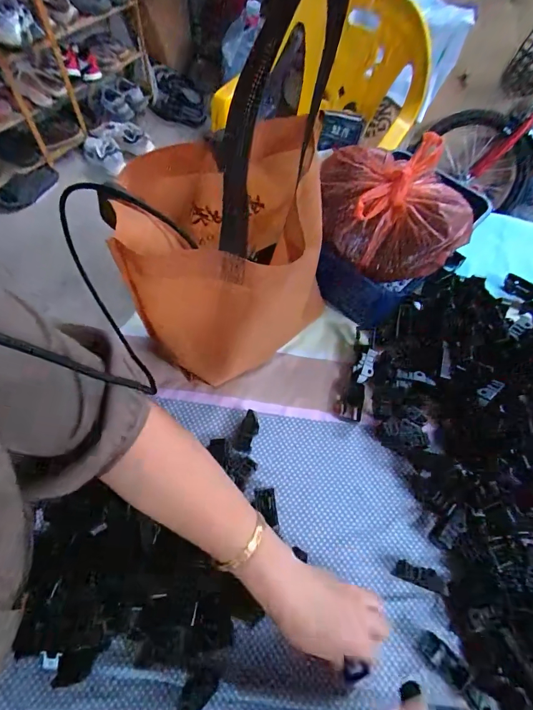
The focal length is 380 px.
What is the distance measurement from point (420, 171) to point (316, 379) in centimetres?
27.7

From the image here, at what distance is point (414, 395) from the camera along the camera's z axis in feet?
1.565

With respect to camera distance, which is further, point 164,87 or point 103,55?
point 164,87

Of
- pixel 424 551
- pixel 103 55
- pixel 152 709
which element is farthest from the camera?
pixel 103 55

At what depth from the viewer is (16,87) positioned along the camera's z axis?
1670 mm

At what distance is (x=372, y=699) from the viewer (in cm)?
35.6

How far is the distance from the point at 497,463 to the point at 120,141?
212.1cm

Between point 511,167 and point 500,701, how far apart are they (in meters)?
2.138

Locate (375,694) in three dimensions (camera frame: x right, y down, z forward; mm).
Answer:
(102, 317, 358)

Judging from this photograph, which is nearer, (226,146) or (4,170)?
(226,146)

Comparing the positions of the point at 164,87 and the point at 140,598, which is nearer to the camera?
the point at 140,598

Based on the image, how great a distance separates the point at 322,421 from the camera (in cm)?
48.5

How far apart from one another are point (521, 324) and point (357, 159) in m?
0.294

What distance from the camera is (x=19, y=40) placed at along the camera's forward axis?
1.527 metres

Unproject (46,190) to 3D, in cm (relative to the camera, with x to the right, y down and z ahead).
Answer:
(-107.9, -80.6, 188.3)

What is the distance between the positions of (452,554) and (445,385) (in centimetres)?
18.6

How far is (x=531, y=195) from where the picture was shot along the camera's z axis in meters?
1.951

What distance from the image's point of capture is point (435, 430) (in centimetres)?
46.2

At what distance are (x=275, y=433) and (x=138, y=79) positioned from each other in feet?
8.177

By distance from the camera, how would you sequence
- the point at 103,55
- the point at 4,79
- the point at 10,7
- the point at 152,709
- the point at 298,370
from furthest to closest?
the point at 103,55, the point at 4,79, the point at 10,7, the point at 298,370, the point at 152,709

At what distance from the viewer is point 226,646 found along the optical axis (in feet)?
1.197

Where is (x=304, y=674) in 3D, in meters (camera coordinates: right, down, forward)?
(0.036, 0.298, 0.358)

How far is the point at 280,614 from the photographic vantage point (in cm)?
32.0
